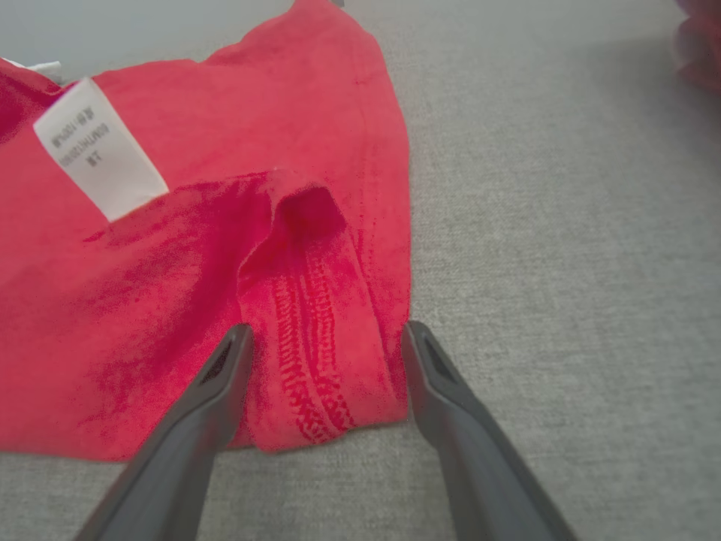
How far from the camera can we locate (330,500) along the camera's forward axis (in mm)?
86

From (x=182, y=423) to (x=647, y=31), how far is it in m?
0.273

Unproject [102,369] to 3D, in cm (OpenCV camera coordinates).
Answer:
(-7.6, 2.9, 9.9)

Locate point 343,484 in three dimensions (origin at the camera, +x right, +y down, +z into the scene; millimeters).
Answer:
(-4, 53, 88)

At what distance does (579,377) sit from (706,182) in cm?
8.8

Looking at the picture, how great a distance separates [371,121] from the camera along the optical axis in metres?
0.164

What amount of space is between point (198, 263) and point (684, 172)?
0.164 metres

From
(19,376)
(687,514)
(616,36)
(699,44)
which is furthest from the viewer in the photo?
(616,36)

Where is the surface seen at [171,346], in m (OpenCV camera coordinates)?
(-0.057, 0.023, 0.106)

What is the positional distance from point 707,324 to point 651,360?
0.063 feet

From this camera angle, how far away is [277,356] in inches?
3.95

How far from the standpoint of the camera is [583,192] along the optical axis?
0.438ft

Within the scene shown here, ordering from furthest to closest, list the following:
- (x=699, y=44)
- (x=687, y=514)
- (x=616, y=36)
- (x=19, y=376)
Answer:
1. (x=616, y=36)
2. (x=699, y=44)
3. (x=19, y=376)
4. (x=687, y=514)

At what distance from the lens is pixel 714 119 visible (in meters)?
0.153

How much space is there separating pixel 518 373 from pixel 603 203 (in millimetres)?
68

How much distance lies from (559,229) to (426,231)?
1.61 inches

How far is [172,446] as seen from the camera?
2.42 inches

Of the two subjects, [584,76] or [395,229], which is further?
[584,76]

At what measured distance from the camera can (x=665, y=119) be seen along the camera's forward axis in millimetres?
156

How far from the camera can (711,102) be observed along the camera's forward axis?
161mm

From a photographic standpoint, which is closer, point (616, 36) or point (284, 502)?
point (284, 502)

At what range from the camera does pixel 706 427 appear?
89 mm

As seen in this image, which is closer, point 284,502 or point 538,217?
point 284,502
